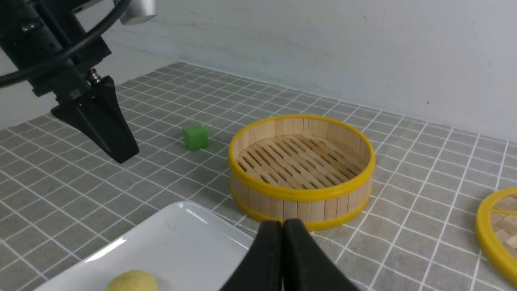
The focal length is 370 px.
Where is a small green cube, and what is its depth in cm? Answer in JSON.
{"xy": [195, 136], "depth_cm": 66.9}
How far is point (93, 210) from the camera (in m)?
0.552
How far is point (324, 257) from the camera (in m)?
0.090
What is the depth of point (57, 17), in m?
0.285
